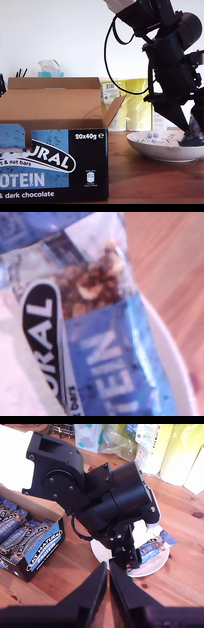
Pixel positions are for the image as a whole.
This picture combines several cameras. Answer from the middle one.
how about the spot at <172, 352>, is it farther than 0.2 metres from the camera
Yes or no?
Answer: No.
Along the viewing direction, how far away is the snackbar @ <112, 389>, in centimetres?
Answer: The snackbar @ <112, 389> sits about 10.6 centimetres away.
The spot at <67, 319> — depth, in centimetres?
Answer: About 10.7 centimetres.
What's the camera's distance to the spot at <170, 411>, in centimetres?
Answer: I'd say 11.0 centimetres.
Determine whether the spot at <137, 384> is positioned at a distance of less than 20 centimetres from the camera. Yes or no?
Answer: Yes.
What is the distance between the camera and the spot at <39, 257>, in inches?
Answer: It's roughly 4.3 inches from the lens.
